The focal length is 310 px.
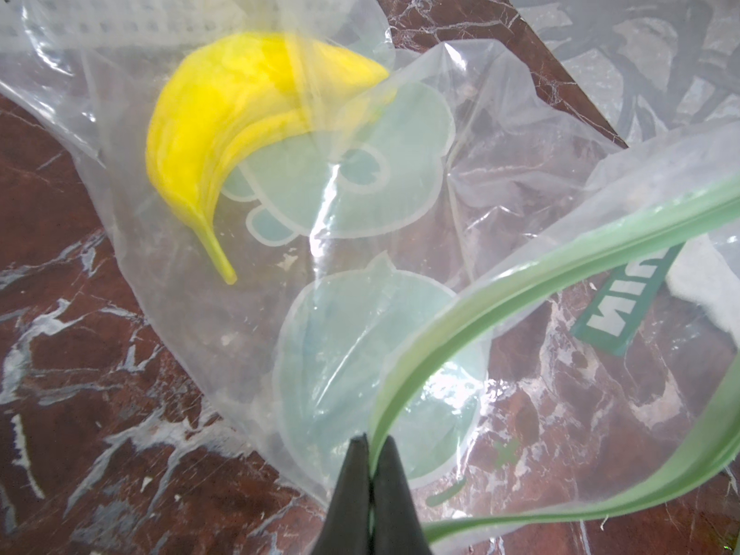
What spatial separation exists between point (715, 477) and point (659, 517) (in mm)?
70

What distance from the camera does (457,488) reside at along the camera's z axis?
0.167 meters

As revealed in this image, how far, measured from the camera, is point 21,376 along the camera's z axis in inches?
5.07

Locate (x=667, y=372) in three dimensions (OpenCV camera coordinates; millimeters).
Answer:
(240, 72, 248)

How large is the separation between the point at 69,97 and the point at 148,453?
7.04 inches

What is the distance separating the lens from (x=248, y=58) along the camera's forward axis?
0.141 m

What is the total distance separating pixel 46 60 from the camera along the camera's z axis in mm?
166

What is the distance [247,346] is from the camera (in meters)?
0.157

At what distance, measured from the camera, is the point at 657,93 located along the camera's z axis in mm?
385

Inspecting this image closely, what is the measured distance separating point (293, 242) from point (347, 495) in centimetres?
13.3

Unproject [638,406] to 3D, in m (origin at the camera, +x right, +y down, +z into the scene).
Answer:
(0.197, 0.088, 0.226)

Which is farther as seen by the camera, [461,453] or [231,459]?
[461,453]

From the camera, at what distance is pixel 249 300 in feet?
0.540

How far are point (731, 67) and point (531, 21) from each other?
9.52 inches

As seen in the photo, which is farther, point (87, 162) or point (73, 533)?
point (87, 162)

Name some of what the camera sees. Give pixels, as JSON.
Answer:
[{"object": "green zip strip", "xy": [556, 256]}]

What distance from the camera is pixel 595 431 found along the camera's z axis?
0.207 metres

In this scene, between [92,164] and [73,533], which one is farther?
[92,164]
